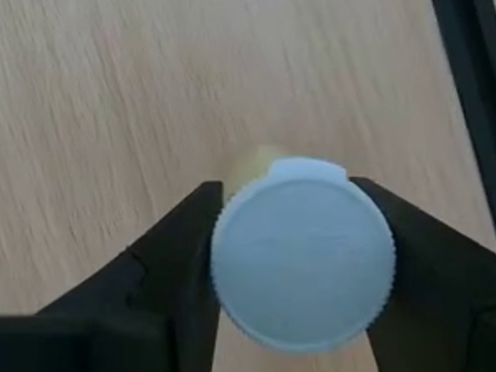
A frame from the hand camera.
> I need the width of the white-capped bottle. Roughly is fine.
3 cm.
